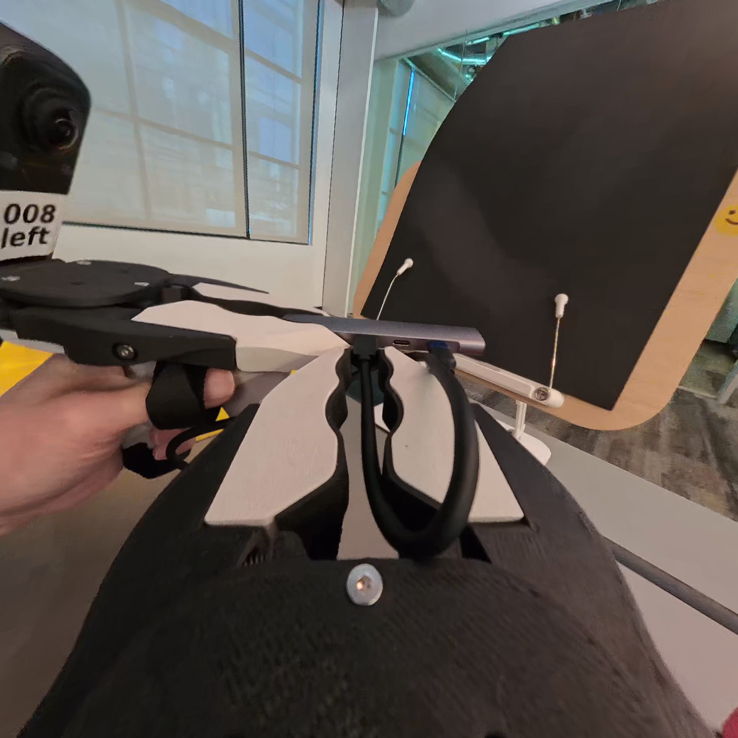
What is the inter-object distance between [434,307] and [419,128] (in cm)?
487.5

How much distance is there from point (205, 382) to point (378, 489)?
0.311 ft

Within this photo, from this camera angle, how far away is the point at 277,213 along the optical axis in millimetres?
3085

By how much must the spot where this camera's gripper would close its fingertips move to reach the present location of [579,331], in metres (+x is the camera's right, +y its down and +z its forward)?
(0.185, -0.026, 0.126)

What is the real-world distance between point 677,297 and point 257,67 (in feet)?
11.567

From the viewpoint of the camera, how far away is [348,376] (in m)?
0.128

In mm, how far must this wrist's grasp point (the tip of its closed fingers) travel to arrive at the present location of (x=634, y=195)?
295

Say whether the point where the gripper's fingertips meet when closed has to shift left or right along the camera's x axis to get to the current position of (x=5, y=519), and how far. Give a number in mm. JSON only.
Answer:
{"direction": "left", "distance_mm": 156}

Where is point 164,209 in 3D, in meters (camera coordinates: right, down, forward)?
(-1.594, -1.243, 2.415)

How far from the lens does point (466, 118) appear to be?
0.382 meters

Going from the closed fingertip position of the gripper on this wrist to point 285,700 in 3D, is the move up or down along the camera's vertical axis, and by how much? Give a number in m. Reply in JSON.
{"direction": "down", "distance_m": 0.049}

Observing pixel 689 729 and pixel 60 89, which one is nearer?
pixel 689 729

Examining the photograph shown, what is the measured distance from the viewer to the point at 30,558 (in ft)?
0.744

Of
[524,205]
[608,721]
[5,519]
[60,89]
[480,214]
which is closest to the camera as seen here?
[608,721]

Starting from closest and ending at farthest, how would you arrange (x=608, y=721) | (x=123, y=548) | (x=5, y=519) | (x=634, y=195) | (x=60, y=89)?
(x=608, y=721) → (x=123, y=548) → (x=60, y=89) → (x=5, y=519) → (x=634, y=195)

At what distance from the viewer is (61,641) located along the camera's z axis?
188 mm

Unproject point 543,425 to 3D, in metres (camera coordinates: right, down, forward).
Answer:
(1.099, 0.355, 1.953)

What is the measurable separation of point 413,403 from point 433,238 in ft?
1.069

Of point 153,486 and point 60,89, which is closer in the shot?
point 60,89

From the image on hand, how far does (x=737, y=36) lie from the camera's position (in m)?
0.265

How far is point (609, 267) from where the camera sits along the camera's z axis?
26.6cm

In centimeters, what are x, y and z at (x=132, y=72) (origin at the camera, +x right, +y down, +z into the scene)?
(-155.8, -195.8, 204.2)

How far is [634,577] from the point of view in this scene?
276 millimetres

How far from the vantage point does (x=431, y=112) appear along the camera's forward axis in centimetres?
411.7

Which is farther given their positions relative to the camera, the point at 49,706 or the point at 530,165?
the point at 530,165

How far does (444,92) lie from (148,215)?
4027mm

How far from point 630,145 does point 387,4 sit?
3500mm
